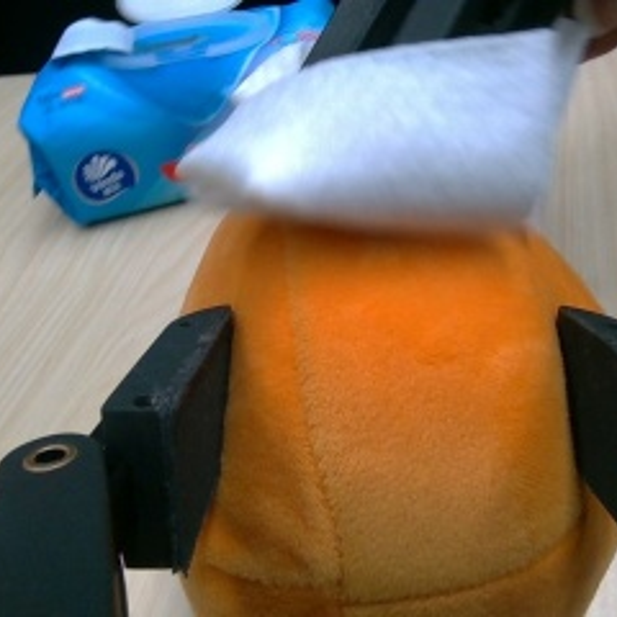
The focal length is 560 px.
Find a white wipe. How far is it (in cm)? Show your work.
Location: (392, 137)
Opposite edges: (374, 49), (404, 227)
Span in the image = sqrt((404 - 374)^2 + (227 - 49)^2) = 181 px
True span ≈ 2.8 cm
Depth = focal length * true span / span in the image = 560 * 2.8 / 181 = 8.7 cm
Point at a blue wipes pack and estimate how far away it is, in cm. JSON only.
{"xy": [147, 116], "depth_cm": 29.6}
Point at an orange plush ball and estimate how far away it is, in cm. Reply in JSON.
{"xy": [404, 425], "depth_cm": 7.6}
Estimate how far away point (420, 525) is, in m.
0.070
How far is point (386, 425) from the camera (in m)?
0.076
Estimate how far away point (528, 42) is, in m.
0.084
